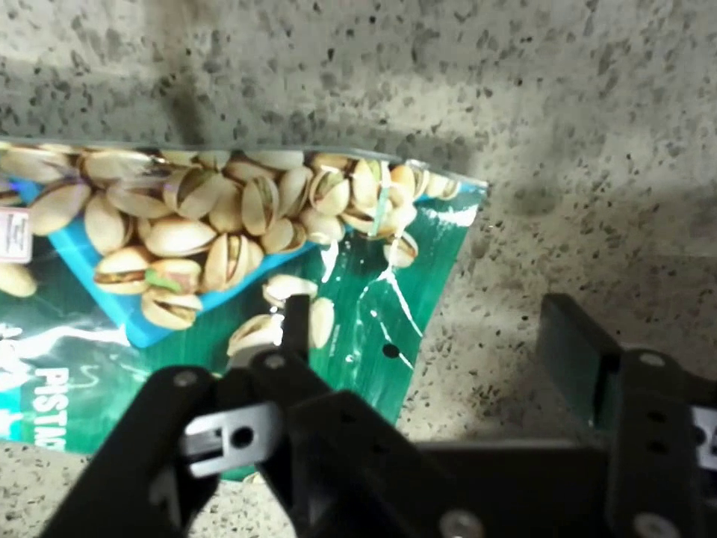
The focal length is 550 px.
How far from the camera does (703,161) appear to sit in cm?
21.0

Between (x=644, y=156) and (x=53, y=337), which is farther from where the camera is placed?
(x=644, y=156)

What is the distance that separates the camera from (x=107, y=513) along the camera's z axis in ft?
0.254

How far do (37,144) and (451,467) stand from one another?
0.141 m

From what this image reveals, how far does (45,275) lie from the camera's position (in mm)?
149

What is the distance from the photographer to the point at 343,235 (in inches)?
7.31

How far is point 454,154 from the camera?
7.73 inches

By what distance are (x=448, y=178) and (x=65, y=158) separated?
0.119 meters

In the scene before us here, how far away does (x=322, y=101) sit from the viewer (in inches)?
7.22

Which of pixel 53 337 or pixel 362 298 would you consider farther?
pixel 362 298

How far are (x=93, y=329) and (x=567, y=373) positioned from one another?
13.5 cm

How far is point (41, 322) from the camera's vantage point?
6.01 inches

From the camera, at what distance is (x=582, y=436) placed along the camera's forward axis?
0.832 ft

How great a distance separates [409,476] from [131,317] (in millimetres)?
115

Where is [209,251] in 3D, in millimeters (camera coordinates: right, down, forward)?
(-46, -5, 168)

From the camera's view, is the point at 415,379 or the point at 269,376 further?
the point at 415,379

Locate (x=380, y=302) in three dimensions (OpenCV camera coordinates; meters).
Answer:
(0.008, 0.012, 0.203)
